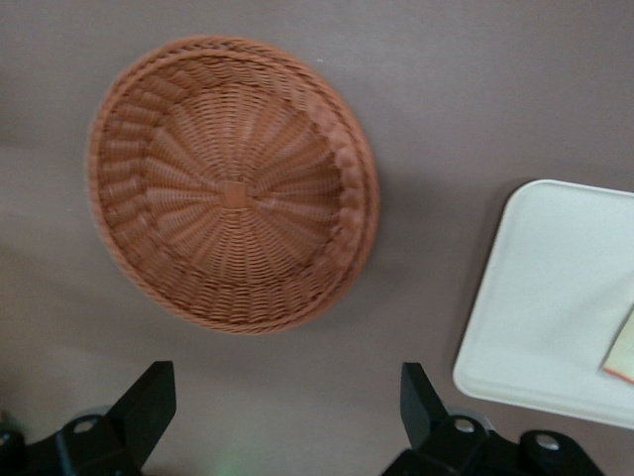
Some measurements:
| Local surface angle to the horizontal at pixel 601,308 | 0 deg |
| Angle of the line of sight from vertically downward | 20 deg |
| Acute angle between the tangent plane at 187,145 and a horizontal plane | 3 deg |
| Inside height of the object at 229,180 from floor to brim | 0.044 m |
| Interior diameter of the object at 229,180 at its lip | 0.274 m |
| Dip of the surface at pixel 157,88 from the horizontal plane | 61 deg |
